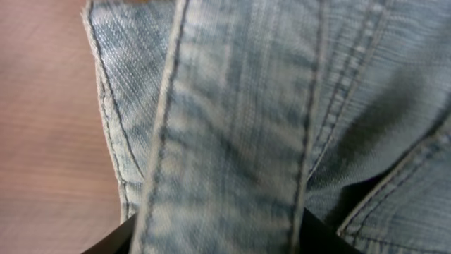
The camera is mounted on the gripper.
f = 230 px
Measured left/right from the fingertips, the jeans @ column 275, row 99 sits 2 cm right.
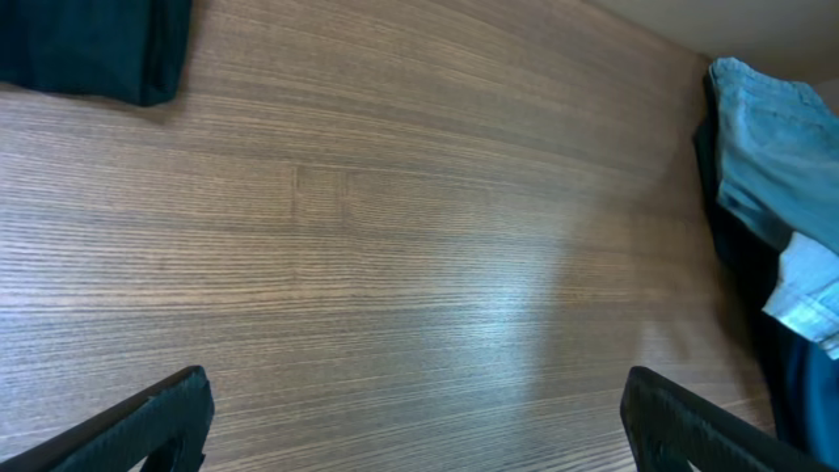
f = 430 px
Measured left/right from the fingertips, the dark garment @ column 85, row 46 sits 17 cm left.
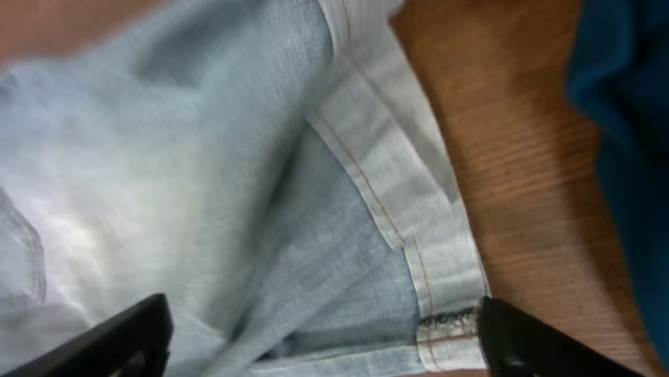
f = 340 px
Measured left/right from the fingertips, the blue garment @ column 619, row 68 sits 9 cm right.
